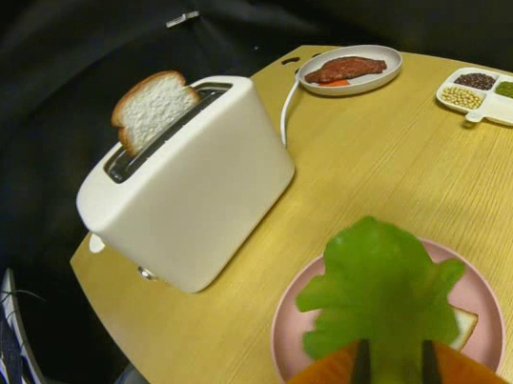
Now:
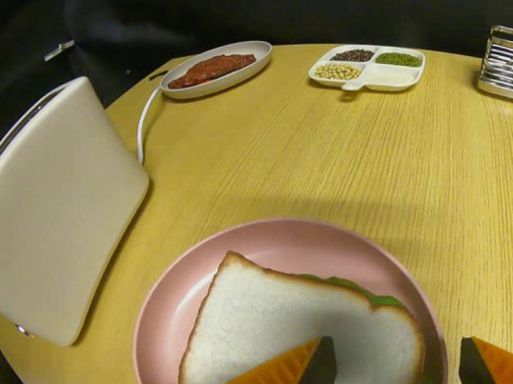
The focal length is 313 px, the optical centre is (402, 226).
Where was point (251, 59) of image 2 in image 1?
[383, 66]
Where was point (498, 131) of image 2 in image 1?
out of view
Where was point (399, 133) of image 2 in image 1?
[508, 169]
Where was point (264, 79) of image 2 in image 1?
[395, 89]
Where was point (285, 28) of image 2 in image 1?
[411, 37]
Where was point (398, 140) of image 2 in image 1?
[506, 175]
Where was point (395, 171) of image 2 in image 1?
[498, 203]
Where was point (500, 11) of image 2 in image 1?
out of view
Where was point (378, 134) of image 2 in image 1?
[491, 167]
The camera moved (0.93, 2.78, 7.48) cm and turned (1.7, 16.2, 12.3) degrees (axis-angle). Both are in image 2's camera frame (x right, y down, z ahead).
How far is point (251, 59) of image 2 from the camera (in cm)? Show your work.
Same point in image 1: (383, 66)
Lens distortion: too large to triangulate
Estimated depth ≈ 42.2 cm
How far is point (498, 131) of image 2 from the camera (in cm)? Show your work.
Same point in image 1: out of view, so can't triangulate
Estimated depth ≈ 34.1 cm
